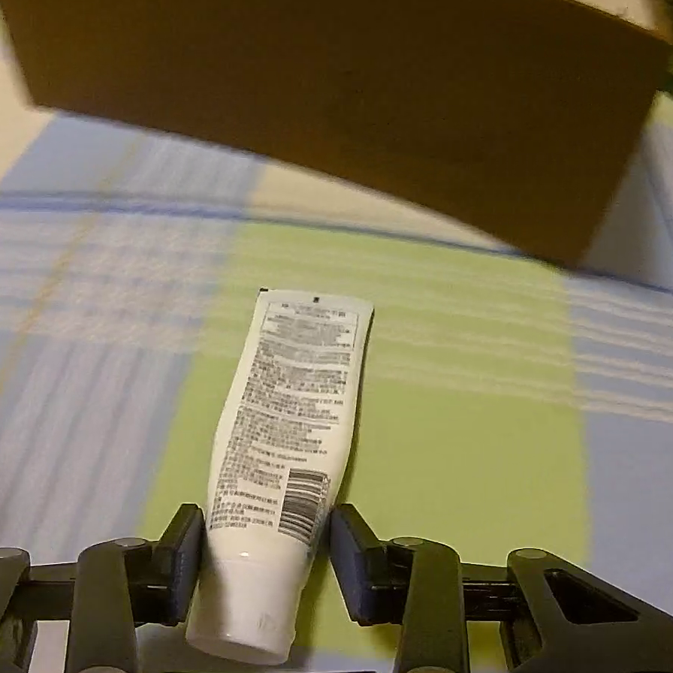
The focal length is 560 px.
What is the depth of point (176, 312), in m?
0.219
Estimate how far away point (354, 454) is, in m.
0.183
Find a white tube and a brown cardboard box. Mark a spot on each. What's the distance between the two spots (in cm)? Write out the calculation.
White tube: pixel (282, 442), depth ≈ 15.7 cm
Brown cardboard box: pixel (474, 66), depth ≈ 17.0 cm
Difference in the image plane ≈ 15.0 cm
Depth difference = 17.0 - 15.7 = 1.3 cm
Distance = √(difference in the image plane² + depth difference²) = √(15.0² + 1.3²) = 15.1 cm
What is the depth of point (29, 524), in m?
0.173
